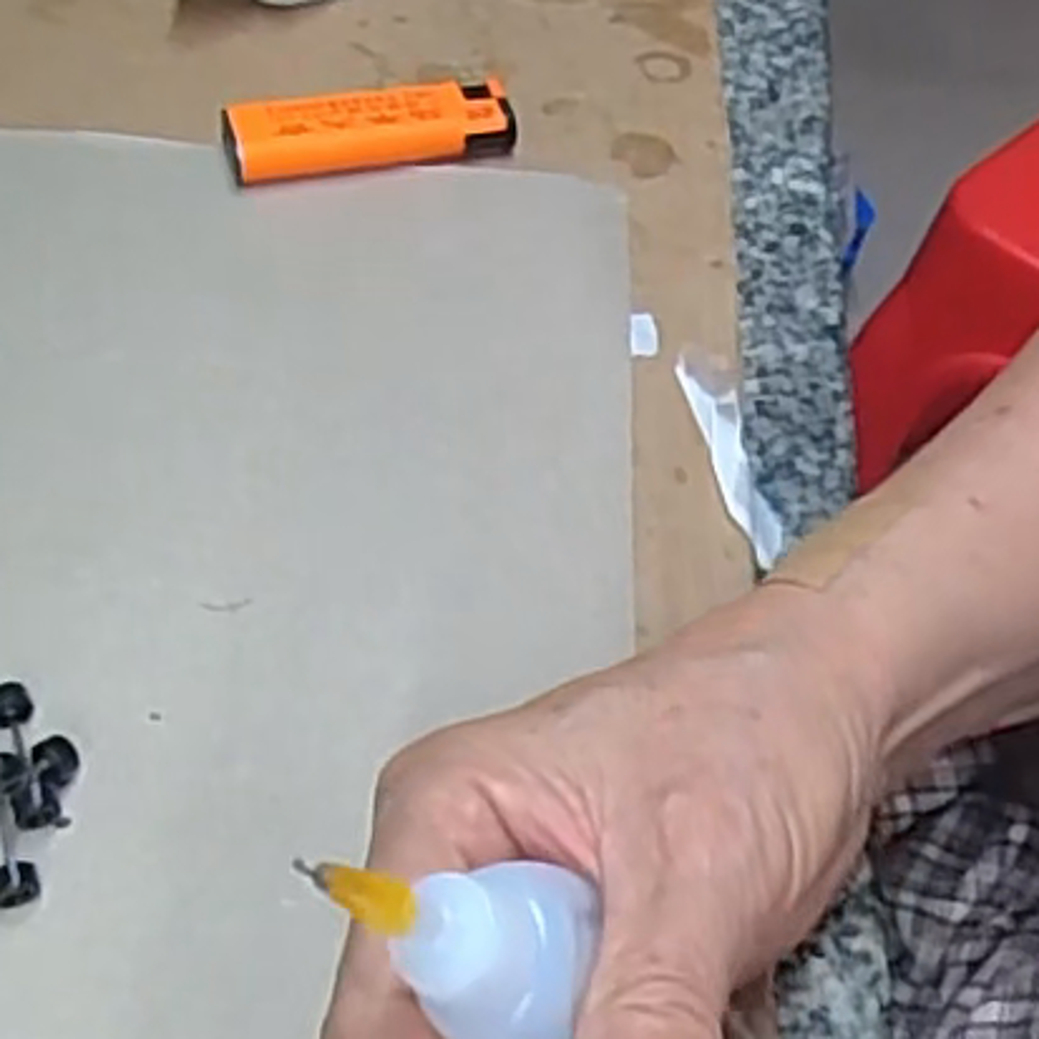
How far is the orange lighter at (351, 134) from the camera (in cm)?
41.7
